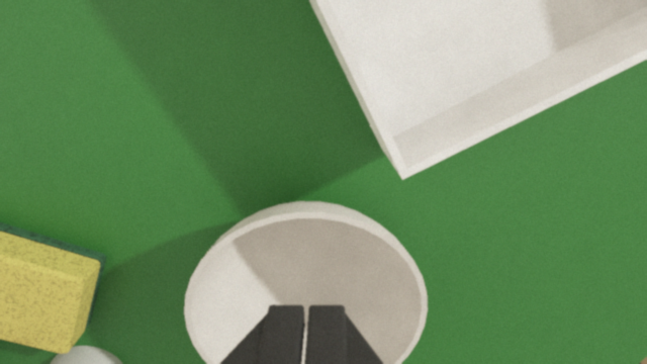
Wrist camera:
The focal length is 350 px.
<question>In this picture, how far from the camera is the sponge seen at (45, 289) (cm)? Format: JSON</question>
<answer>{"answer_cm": 18.9}</answer>
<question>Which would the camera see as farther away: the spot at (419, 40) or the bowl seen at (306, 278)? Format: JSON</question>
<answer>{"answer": "bowl seen at (306, 278)"}</answer>
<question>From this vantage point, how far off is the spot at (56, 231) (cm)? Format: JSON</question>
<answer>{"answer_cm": 20.5}</answer>
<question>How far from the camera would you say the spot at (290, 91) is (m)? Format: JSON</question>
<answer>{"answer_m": 0.180}</answer>
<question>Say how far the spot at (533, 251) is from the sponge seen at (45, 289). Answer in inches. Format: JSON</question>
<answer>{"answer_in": 11.4}</answer>
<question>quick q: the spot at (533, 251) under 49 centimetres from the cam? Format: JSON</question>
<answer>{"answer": true}</answer>
